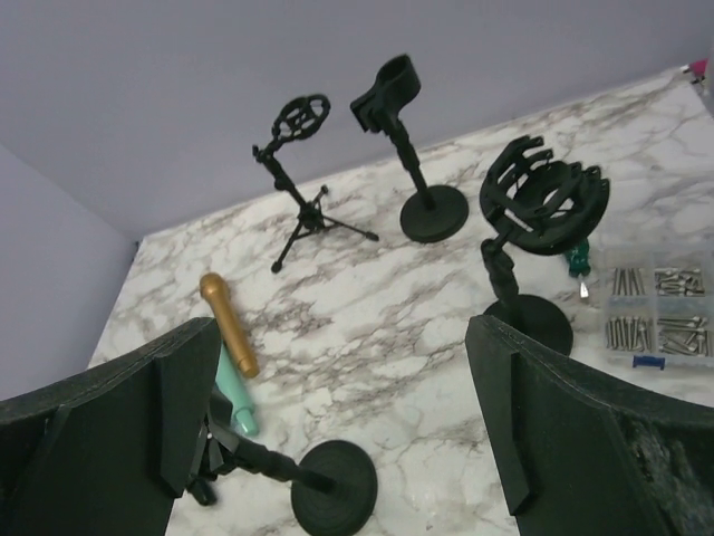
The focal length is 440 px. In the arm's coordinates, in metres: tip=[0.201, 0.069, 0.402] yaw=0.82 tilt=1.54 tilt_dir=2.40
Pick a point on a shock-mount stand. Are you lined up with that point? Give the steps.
Shock-mount stand: pixel (553, 200)
Where the gripper would land, going straight down: (517, 513)
Error right in the image ~ 0.101 m
Error up in the image ~ 0.172 m
Image right, in the arm's axes = (cos(yaw), sin(yaw)) = (cos(0.82), sin(0.82)) = (0.682, 0.731)
Image up, in the arm's axes = (-sin(yaw), cos(yaw)) = (-0.731, 0.682)
Move = error right * image right + error up * image up = 0.101 * (0.682, 0.731) + 0.172 * (-0.731, 0.682) = (-0.057, 0.191) m
New position = tip + move = (0.201, 0.069) + (-0.057, 0.191) = (0.144, 0.260) m
Length of the move = sqrt((-0.057)**2 + 0.191**2) = 0.199 m
Lined up (within 0.02 m)? 0.199 >= 0.02, so no
